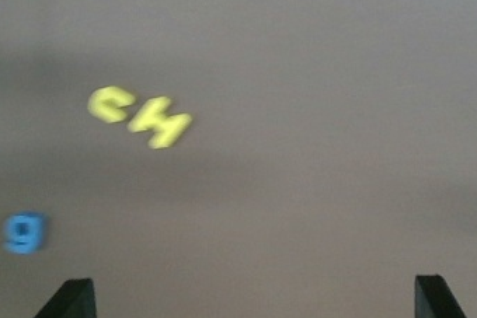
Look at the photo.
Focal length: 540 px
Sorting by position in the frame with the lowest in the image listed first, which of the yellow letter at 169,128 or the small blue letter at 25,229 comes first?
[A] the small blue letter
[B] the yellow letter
[A] the small blue letter
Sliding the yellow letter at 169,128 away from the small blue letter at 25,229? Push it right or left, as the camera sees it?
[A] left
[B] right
[B] right
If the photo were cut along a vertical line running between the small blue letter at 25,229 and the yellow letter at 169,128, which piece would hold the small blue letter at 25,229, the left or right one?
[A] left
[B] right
[A] left
